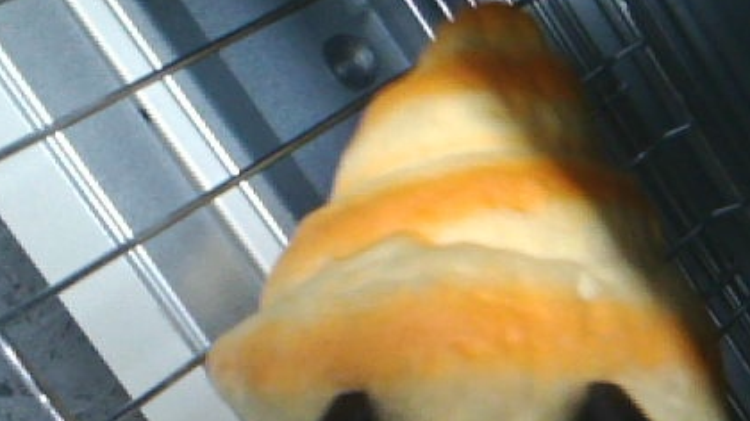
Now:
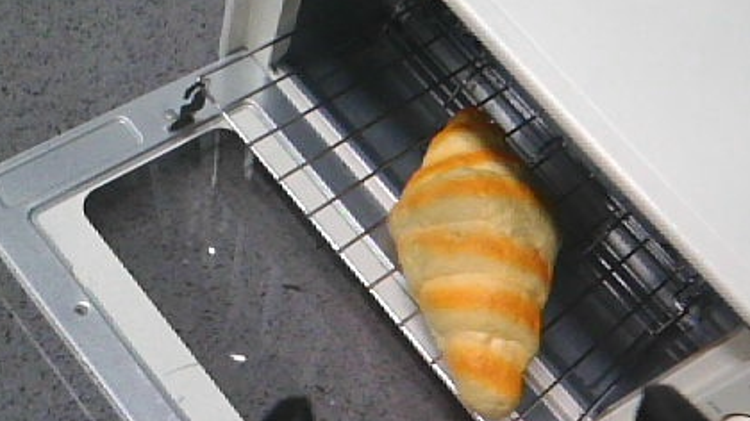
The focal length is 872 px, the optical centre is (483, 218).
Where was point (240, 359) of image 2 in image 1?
out of view
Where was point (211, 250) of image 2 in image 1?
out of view
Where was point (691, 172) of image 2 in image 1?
out of view
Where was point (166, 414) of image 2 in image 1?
out of view
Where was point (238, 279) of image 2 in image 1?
out of view
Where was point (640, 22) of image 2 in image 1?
out of view
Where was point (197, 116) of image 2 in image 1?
out of view
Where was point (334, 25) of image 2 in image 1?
out of view
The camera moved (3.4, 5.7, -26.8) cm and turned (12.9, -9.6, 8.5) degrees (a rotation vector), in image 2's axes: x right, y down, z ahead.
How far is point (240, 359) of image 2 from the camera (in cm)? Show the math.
In image 1: out of view, so can't triangulate
Depth: about 44.5 cm
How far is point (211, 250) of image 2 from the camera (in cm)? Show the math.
In image 1: out of view, so can't triangulate
Depth: about 46.9 cm
